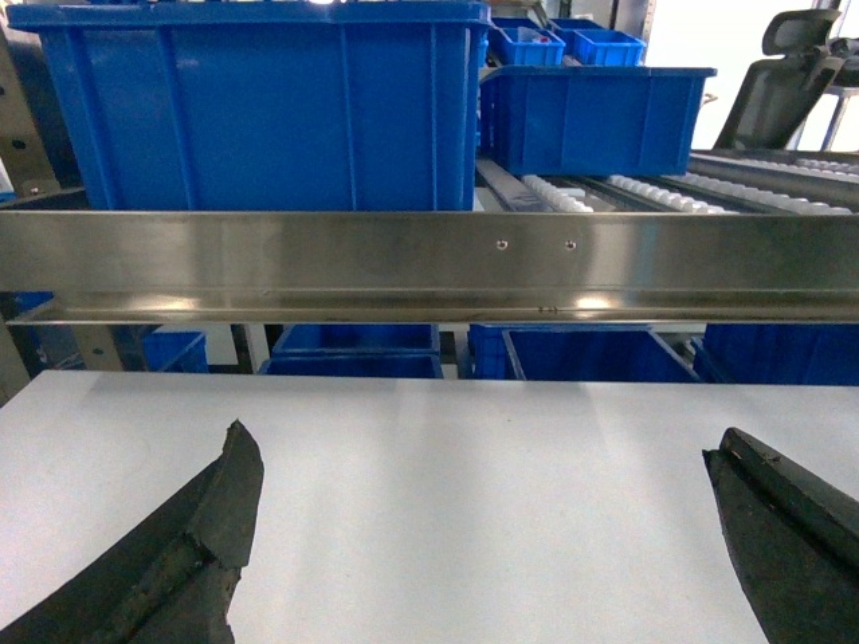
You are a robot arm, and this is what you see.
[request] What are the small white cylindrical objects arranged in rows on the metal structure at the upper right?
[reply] They appear to be the rollers or wheels of a conveyor.
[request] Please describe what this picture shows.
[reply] The picture shows two dark gripper fingers above a plain white surface, with a metal conveyor frame carrying blue crates behind it and more blue containers underneath.
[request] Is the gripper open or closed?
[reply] The gripper is open.
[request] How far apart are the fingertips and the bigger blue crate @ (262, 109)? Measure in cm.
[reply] 40.9 cm.
